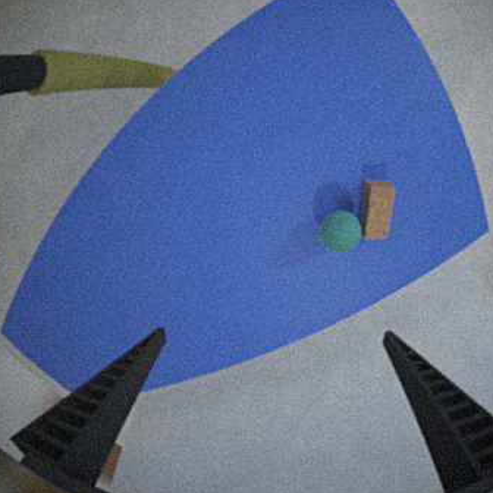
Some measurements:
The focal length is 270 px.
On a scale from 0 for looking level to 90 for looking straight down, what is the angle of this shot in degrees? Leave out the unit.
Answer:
58
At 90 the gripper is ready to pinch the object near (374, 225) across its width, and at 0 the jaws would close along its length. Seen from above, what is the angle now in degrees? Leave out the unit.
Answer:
88
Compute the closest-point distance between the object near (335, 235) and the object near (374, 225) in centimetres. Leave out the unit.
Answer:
1.0
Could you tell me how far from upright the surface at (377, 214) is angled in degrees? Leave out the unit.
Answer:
90
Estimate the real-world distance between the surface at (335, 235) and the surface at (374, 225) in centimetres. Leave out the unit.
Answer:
7.7
